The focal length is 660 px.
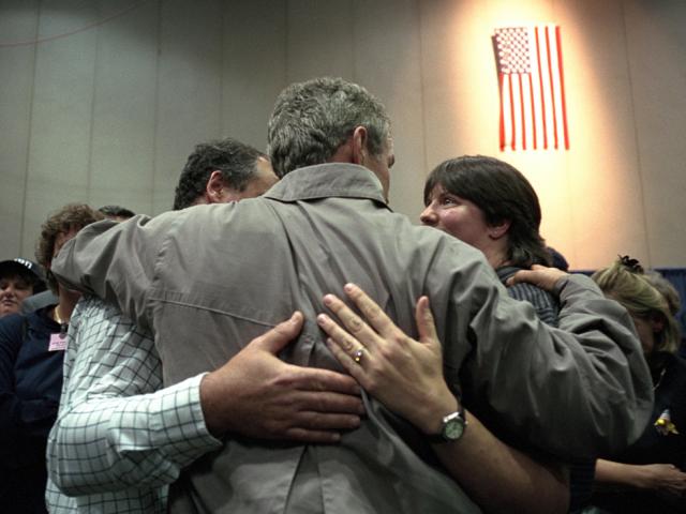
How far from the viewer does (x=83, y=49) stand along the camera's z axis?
6543 millimetres

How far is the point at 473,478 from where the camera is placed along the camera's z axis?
3.71 ft

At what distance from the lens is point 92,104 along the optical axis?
21.1ft

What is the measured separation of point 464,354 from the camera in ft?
3.86

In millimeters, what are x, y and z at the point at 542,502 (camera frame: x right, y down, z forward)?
(365, 449, 1205)

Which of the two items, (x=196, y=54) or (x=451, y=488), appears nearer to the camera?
(x=451, y=488)

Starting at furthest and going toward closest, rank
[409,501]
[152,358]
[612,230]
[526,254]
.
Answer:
1. [612,230]
2. [526,254]
3. [152,358]
4. [409,501]

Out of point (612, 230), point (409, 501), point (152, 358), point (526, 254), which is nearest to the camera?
point (409, 501)

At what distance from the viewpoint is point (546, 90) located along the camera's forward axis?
659 centimetres

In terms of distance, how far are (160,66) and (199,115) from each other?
2.09ft

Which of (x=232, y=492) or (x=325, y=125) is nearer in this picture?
(x=232, y=492)

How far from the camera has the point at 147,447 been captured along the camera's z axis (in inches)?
43.3

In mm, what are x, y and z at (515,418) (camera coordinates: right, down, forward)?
(299, 280, 1146)

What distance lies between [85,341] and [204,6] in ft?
20.3

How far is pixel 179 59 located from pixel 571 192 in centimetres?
412

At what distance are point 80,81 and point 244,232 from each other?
6.03 metres

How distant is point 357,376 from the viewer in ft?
3.64

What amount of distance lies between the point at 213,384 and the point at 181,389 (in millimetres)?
61

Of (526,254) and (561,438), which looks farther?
(526,254)

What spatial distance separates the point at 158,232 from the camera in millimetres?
1241

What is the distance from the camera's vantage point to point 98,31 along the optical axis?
21.6 ft

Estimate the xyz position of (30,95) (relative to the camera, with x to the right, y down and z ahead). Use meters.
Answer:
(-3.02, -1.56, 6.38)

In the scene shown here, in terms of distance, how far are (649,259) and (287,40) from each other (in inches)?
164
